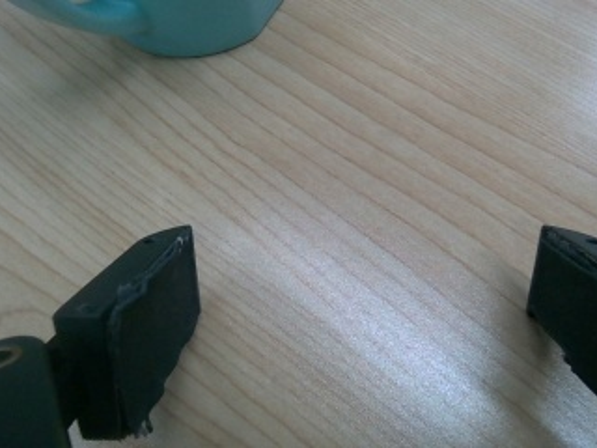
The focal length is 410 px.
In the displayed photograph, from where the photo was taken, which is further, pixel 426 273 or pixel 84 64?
pixel 84 64

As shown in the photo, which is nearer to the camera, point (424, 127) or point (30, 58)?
point (424, 127)

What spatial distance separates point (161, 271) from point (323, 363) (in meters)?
0.044

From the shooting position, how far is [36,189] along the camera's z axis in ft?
0.412

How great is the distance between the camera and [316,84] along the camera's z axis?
138mm

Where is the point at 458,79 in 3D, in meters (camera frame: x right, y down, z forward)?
(0.055, -0.050, 0.135)

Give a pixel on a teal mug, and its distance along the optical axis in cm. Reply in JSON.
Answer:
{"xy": [185, 25], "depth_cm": 13.7}

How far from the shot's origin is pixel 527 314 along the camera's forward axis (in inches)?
3.81

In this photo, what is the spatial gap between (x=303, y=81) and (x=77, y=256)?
0.088 meters

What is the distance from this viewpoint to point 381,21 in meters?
0.152

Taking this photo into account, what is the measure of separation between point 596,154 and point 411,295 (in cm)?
7.6

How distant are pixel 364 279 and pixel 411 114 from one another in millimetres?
59

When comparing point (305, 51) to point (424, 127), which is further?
point (305, 51)

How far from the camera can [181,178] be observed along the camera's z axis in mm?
124

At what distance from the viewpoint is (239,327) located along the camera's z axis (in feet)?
0.332

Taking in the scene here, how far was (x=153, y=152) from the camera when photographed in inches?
5.09

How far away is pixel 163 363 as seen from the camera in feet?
0.247

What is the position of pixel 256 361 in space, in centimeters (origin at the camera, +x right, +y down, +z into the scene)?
(-1.0, 3.3, 9.7)
